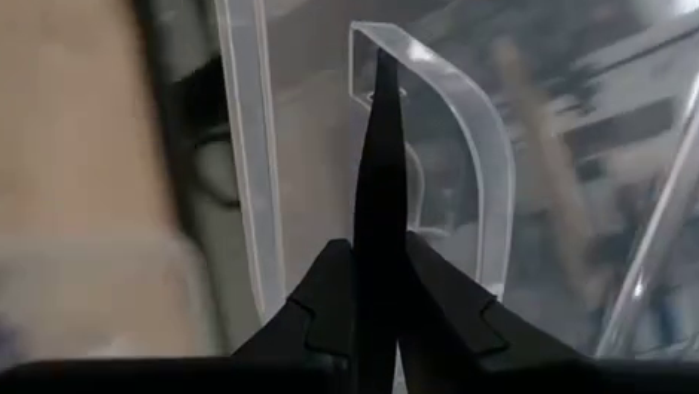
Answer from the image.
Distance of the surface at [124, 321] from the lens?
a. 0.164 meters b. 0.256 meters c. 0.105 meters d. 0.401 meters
d
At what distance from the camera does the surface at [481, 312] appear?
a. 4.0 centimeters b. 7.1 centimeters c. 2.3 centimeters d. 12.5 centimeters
b
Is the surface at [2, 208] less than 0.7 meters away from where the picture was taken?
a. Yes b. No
a
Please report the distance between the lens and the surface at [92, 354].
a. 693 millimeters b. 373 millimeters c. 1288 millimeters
b
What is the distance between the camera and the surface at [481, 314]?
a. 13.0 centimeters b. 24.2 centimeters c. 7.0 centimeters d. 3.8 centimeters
c
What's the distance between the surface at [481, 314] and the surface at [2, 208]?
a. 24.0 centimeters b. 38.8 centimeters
b
